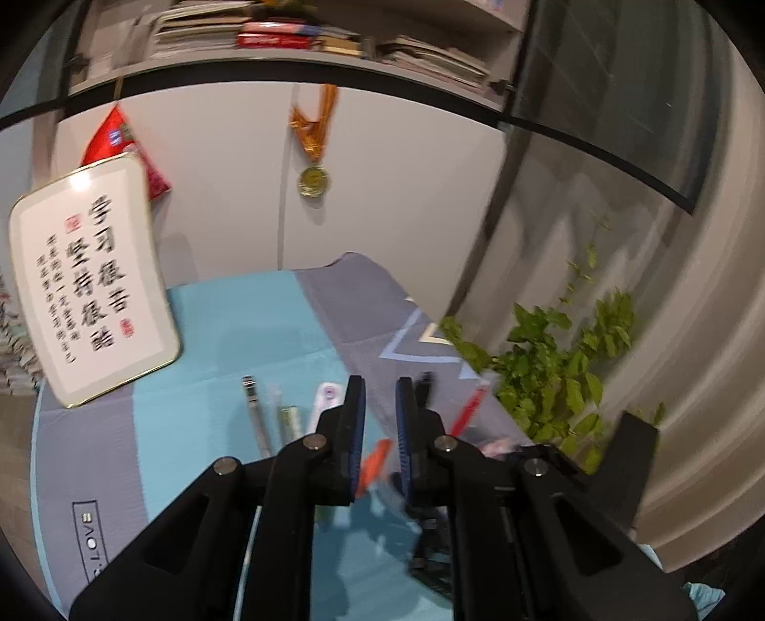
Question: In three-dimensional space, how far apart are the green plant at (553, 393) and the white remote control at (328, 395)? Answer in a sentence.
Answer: Going straight from the green plant at (553, 393) to the white remote control at (328, 395) covers 20.5in.

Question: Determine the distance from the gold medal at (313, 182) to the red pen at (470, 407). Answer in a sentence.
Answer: Measured in 3D, the distance from the gold medal at (313, 182) to the red pen at (470, 407) is 19.4in.

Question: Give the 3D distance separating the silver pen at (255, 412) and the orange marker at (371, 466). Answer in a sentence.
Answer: The segment joining the silver pen at (255, 412) and the orange marker at (371, 466) has a length of 4.9in.

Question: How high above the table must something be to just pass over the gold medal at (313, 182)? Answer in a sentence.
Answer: The top of the gold medal at (313, 182) is 11.7in above the table.

